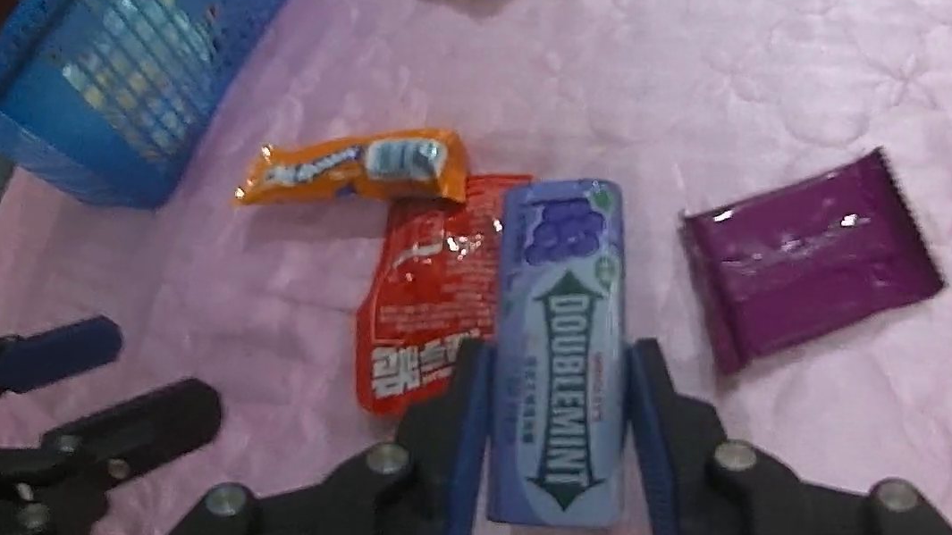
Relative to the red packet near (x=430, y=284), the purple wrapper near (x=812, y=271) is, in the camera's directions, 11.8cm to the right, 0.6cm up and 2.4cm back.
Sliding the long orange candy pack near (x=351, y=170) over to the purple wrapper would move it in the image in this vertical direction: down.
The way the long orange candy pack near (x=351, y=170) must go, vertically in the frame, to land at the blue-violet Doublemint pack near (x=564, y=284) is down.
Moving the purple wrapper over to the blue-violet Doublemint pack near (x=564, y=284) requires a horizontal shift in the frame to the left.
